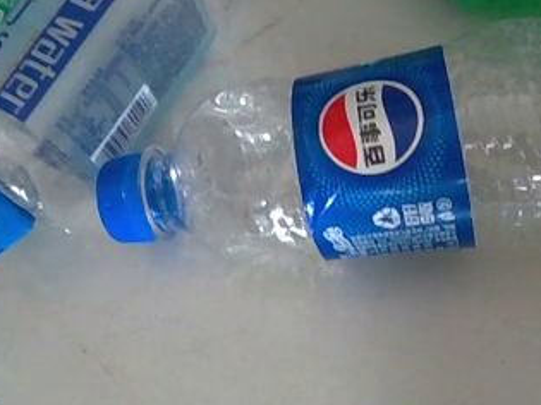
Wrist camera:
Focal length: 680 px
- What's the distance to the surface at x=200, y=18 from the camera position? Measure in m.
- about 0.238m
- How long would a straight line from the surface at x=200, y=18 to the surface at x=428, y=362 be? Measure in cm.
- about 13.7cm
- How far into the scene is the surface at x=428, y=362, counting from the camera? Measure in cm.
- about 21.2cm
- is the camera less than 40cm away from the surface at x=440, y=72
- yes
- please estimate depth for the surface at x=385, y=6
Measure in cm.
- about 26.0cm
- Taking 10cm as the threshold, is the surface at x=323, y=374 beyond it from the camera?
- yes
